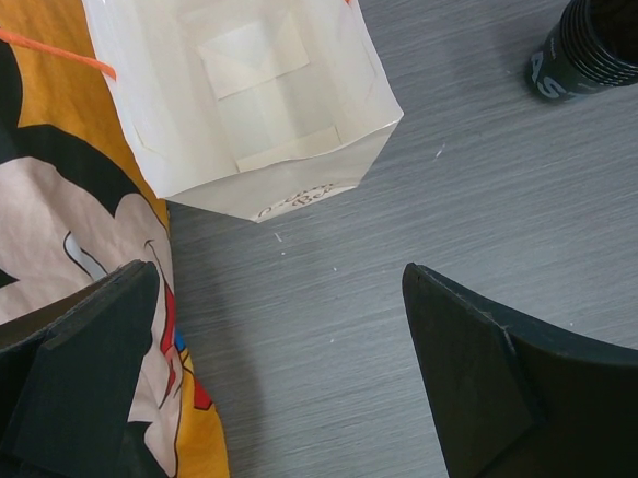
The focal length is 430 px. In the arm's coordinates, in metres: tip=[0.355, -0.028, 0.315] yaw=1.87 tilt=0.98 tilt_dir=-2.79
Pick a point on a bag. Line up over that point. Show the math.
Bag: pixel (257, 106)
Going straight down, the gripper lands at: (306, 264)
Error right in the image ~ -0.051 m
Error up in the image ~ 0.168 m
Image right, in the arm's axes = (cos(yaw), sin(yaw)) = (cos(1.87), sin(1.87)) = (-0.295, 0.956)
Image up, in the arm's axes = (-sin(yaw), cos(yaw)) = (-0.956, -0.295)
Move = error right * image right + error up * image up = -0.051 * (-0.295, 0.956) + 0.168 * (-0.956, -0.295) = (-0.146, -0.098) m
Goal = tip + move = (0.355, -0.028) + (-0.146, -0.098) = (0.209, -0.126) m
Length of the move = sqrt((-0.146)**2 + (-0.098)**2) = 0.176 m
Lined up before the move (within 0.02 m)? 0.176 >= 0.02, so no
